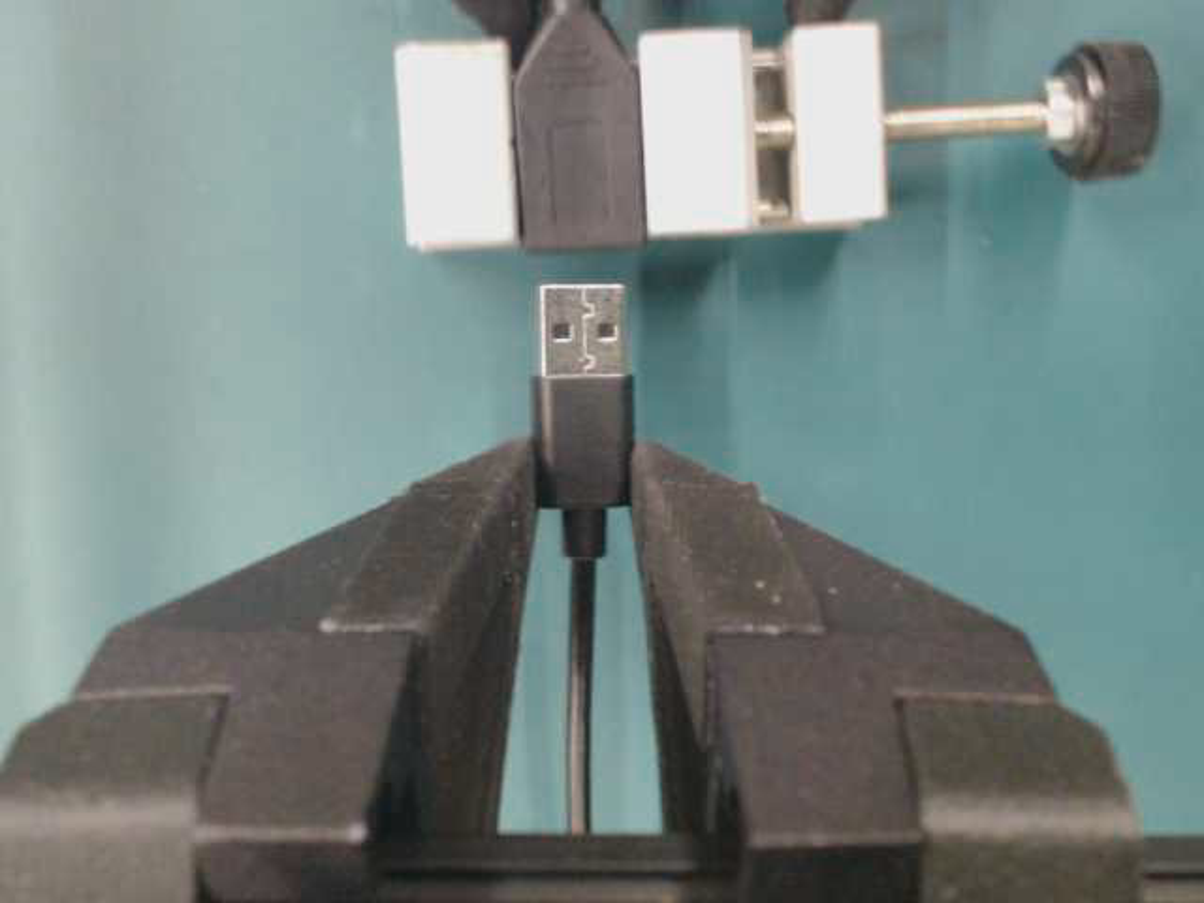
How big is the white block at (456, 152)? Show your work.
Actual span ≈ 3.1 cm
Edges: (451, 43), (461, 246)
Apparent span = √((461 − 451)² + (246 − 43)²) = 203 px
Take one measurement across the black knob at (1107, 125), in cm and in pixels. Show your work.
Actual span ≈ 2.1 cm
Edges: (1107, 44), (1107, 177)
Apparent span = 177 − 44 = 133 px
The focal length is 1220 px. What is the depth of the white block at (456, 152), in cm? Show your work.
Distance from the camera = focal length × actual span ÷ apparent span = 1220 × 3.1 ÷ 203 = 18.6 cm
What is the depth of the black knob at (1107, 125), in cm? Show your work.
Distance from the camera = focal length × actual span ÷ apparent span = 1220 × 2.1 ÷ 133 = 19.3 cm
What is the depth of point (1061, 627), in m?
0.229
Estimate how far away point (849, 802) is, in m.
0.073
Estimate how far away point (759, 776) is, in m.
0.075
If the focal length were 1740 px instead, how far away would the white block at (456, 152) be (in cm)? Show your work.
Distance from the camera = focal length × actual span ÷ apparent span = 1740 × 3.1 ÷ 203 = 26.6 cm
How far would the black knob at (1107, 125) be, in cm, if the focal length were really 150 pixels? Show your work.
Distance from the camera = focal length × actual span ÷ apparent span = 150 × 2.1 ÷ 133 = 2.4 cm
